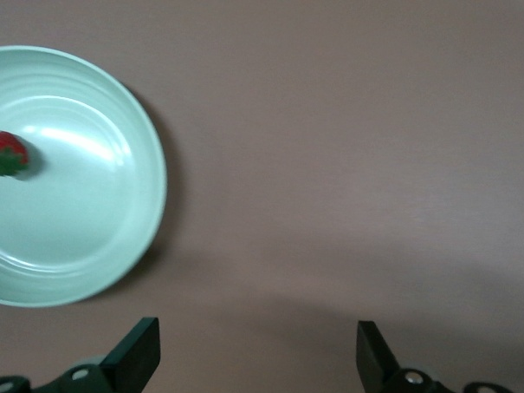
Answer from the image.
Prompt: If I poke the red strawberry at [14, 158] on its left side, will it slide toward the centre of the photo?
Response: yes

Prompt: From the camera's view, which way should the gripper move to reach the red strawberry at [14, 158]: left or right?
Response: left

